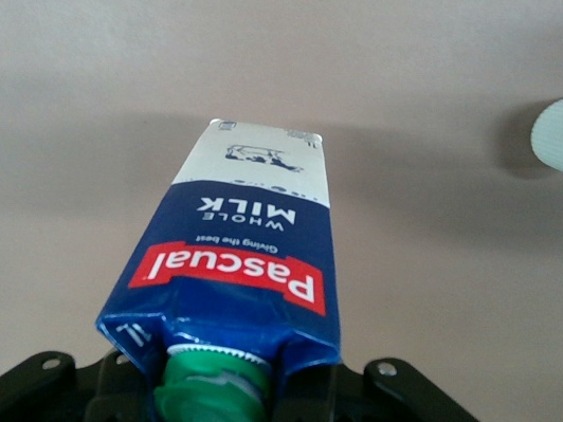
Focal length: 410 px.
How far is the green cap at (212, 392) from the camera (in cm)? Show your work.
True size ≈ 2.9 cm
Opposite edges: (155, 392), (268, 392)
Size in the image = 268 − 155 = 113 px
Depth = focal length × true size / size in the image = 410 × 2.9 / 113 = 10.5 cm
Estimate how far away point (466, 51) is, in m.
0.41
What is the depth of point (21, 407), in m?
0.10
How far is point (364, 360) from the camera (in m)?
0.53
